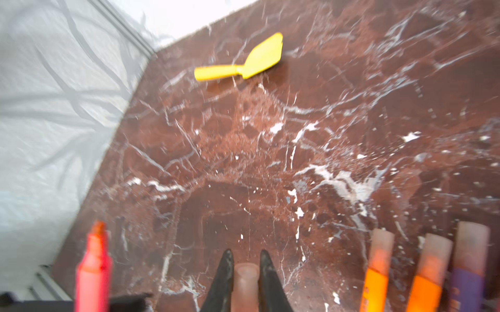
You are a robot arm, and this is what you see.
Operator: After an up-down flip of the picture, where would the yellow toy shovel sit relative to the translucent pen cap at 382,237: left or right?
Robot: Left.
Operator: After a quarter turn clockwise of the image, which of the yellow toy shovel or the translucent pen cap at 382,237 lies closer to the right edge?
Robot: The yellow toy shovel.
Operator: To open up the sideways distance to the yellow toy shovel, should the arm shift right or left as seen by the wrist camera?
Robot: Left.
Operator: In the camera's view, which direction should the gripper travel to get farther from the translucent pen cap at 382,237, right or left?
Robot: Left.
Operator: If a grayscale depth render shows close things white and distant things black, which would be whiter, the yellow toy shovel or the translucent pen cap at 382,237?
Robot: The translucent pen cap.
